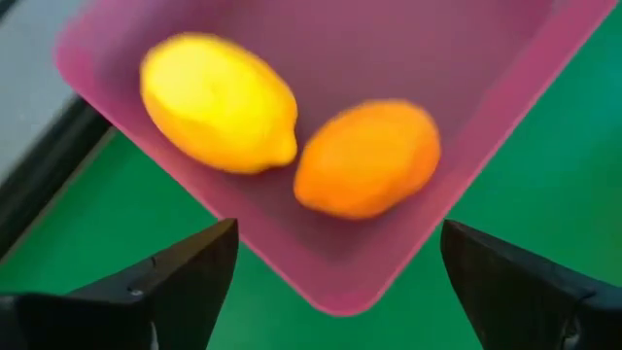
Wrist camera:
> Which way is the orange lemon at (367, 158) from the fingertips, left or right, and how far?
right by 0.6 inches
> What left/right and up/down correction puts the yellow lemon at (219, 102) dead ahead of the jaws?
left by 2.2 inches and up by 1.5 inches
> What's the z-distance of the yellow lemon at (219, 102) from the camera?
approximately 6.1 inches
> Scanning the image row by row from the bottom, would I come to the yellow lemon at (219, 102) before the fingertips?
no
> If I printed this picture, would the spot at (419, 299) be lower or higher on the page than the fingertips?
lower
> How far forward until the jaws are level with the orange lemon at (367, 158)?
approximately 2.0 inches
